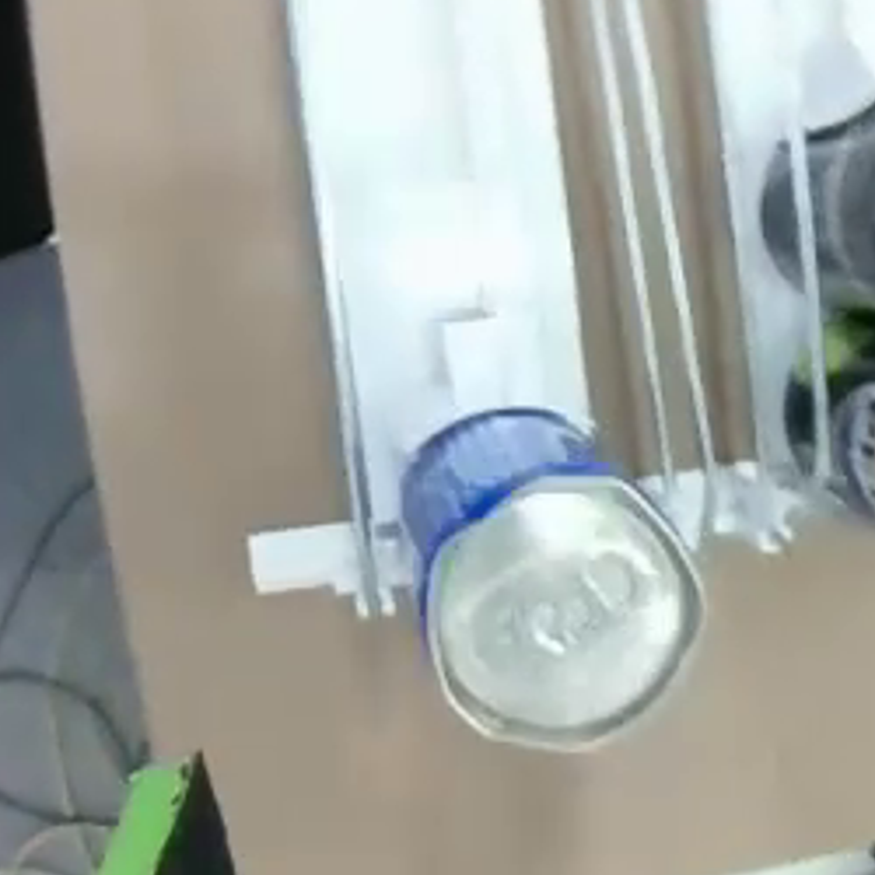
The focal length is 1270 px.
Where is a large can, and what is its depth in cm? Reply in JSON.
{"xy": [561, 603], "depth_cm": 22.4}
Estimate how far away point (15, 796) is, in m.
1.243
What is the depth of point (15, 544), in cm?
122.4
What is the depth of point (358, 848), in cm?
38.0
